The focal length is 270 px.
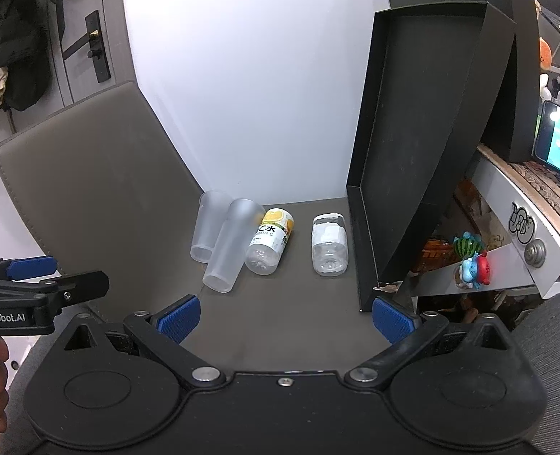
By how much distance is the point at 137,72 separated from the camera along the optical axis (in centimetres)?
49.6

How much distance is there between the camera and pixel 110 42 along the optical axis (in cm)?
43.7

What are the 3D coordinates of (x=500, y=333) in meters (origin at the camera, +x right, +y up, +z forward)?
(0.074, -0.035, 0.062)

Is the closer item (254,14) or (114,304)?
(114,304)

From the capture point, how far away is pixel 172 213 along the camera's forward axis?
1.695ft

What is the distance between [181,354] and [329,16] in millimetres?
560

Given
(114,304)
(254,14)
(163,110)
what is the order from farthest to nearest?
(163,110)
(254,14)
(114,304)

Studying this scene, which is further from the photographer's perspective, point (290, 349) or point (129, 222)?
point (129, 222)

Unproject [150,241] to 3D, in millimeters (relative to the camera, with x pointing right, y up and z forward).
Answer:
(-236, -23, 447)

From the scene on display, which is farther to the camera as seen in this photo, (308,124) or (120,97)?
(308,124)

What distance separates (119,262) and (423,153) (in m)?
0.468

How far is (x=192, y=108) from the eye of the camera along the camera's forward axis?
1.801 ft

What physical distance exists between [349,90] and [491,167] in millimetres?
369

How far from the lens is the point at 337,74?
466mm

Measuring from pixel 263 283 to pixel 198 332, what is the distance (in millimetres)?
140

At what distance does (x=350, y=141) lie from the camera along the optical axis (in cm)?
55.2

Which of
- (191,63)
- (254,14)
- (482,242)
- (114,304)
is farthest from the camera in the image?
(191,63)

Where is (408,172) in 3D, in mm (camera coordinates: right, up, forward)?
(177, 77, 334)

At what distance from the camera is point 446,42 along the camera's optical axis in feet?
0.654

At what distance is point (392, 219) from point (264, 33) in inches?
16.79

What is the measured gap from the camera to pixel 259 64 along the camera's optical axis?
1.554 feet

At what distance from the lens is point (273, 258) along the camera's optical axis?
18.18 inches

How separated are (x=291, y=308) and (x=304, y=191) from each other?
0.328 meters
